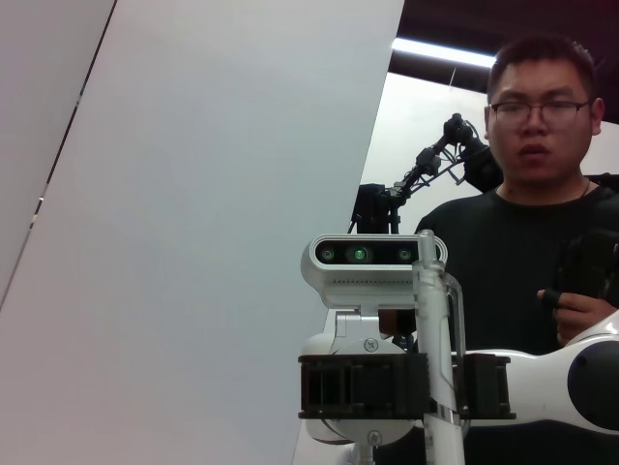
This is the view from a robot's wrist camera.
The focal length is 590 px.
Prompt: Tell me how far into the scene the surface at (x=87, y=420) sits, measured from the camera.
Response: 712 mm.

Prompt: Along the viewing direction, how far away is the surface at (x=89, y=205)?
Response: 760 mm.

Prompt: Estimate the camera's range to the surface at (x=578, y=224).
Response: 789 mm.

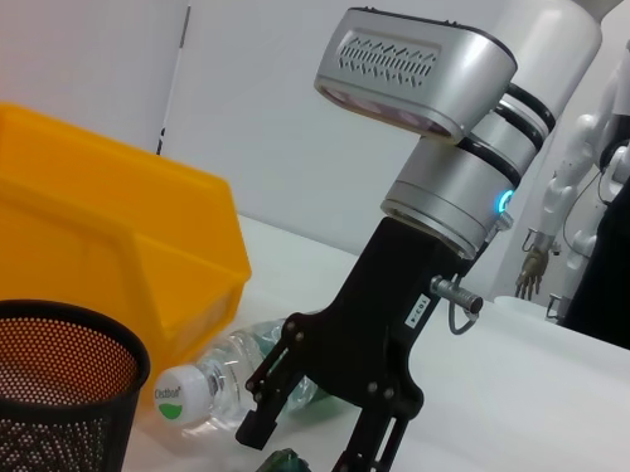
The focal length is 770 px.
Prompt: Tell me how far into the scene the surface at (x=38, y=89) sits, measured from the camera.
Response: 613 mm.

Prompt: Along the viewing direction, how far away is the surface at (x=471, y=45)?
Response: 338 mm.

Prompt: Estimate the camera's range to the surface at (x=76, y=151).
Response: 553 mm.

